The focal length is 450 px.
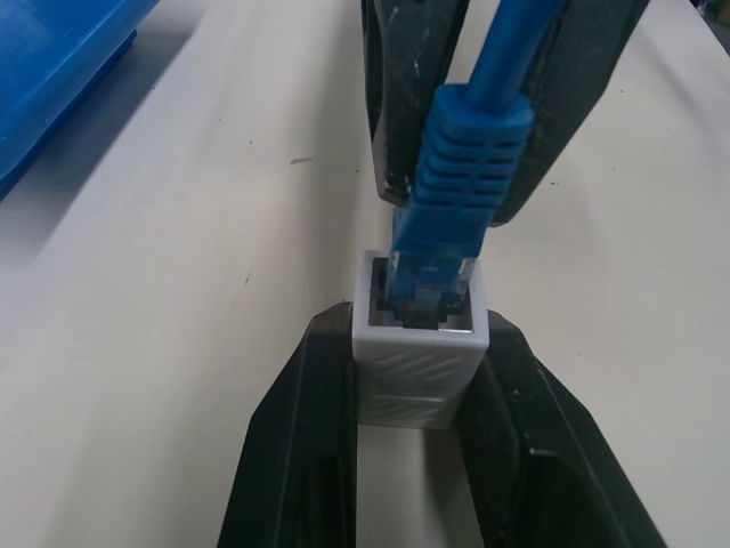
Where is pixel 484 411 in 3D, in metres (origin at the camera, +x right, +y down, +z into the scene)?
(0.018, 0.021, 0.068)

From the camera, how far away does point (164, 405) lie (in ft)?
0.321

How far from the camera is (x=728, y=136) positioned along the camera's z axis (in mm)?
159

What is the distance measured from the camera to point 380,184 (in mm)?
62

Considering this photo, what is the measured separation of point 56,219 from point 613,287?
0.522 feet

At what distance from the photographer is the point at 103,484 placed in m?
0.089

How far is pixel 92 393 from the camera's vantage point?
100 millimetres

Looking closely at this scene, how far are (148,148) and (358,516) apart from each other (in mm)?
133

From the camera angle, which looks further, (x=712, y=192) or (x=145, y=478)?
(x=712, y=192)

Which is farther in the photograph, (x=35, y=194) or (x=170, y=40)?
(x=170, y=40)

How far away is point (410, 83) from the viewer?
0.056m

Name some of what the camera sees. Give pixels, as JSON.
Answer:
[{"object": "floppy blue cable", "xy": [462, 171]}]

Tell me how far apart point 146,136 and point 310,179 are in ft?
0.207

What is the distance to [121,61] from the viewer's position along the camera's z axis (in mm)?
184

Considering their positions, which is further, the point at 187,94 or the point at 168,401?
the point at 187,94

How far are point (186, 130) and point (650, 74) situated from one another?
186mm

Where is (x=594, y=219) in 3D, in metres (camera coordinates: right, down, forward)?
(0.068, -0.017, 0.132)

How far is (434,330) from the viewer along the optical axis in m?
0.069
